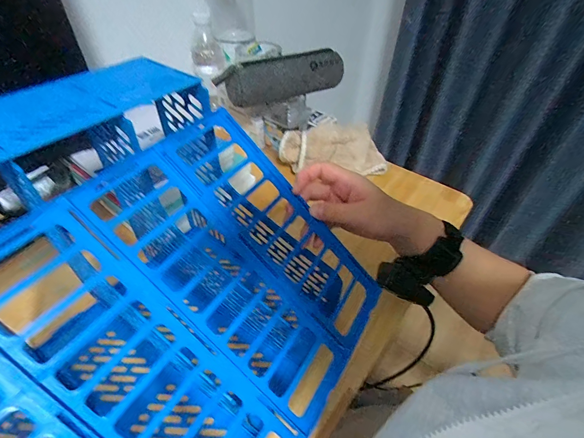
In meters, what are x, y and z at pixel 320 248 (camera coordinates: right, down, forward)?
(0.030, 0.031, 0.336)

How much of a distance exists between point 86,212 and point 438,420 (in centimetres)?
29.3

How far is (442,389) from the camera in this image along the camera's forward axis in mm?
259

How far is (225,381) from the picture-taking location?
23.8 centimetres

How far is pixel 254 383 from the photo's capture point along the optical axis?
248 mm

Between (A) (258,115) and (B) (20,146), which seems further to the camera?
(A) (258,115)

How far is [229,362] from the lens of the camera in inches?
9.56

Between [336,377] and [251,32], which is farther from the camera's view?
[251,32]

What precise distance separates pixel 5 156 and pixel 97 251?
82 millimetres

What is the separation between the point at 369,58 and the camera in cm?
142.2

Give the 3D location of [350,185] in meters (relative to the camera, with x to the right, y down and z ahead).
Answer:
(0.059, -0.034, 0.326)

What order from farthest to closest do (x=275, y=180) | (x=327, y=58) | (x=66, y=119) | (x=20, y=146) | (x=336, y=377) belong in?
1. (x=327, y=58)
2. (x=275, y=180)
3. (x=336, y=377)
4. (x=66, y=119)
5. (x=20, y=146)

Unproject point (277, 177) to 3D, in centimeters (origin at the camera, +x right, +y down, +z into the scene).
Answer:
(-1.4, -4.2, 32.2)

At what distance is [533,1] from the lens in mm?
303

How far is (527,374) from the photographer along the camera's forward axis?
21.1 cm

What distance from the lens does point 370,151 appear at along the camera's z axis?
0.608 meters

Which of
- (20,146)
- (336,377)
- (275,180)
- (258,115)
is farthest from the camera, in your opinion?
(258,115)

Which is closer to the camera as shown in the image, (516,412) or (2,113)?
(516,412)

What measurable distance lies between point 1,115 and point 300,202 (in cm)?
24.7

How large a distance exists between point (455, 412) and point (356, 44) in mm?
1479

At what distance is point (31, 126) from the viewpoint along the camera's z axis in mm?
233

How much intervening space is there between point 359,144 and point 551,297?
38.4 centimetres

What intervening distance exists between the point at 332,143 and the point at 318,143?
2.8 cm
